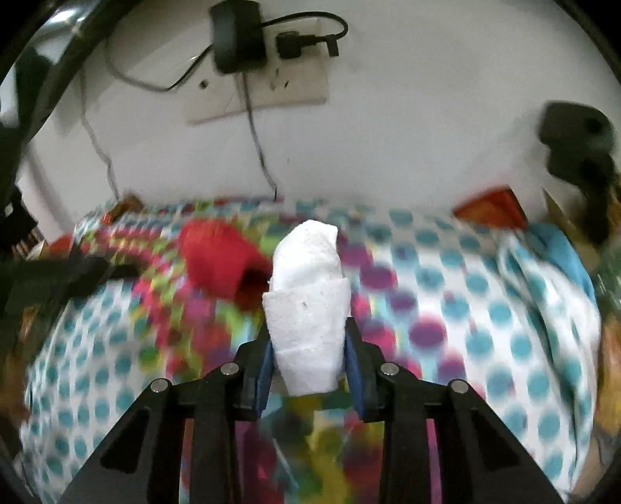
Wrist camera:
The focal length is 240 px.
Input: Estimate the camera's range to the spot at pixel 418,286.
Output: Close to 6.8 inches.
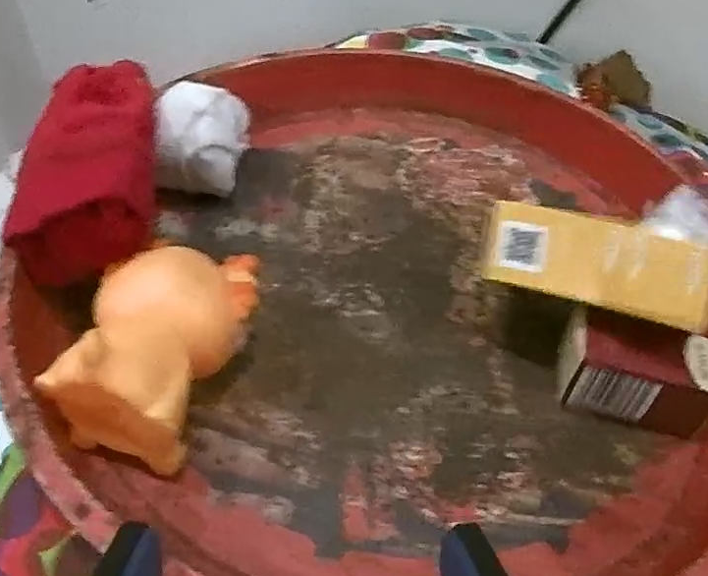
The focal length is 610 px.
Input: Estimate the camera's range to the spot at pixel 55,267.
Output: Close to 8.1 inches.
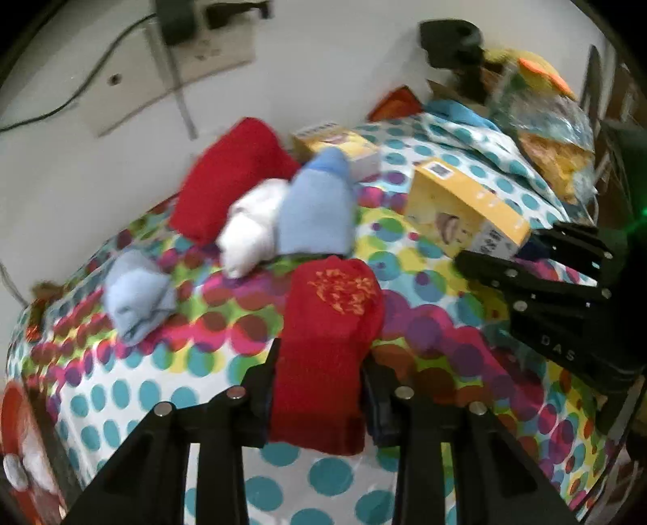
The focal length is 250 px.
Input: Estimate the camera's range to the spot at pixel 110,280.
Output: Close to 6.0 inches.
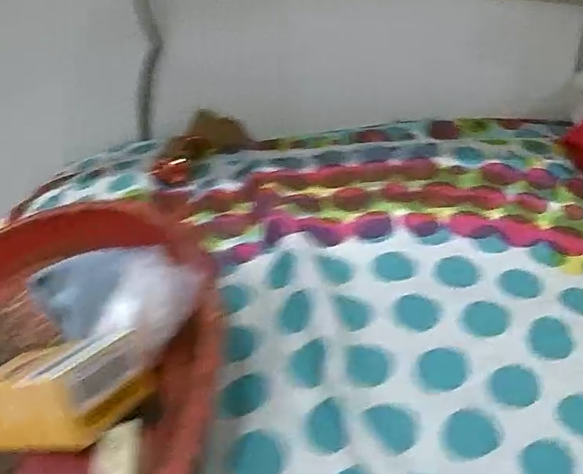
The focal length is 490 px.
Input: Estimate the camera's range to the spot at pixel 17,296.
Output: Close to 12.6 inches.
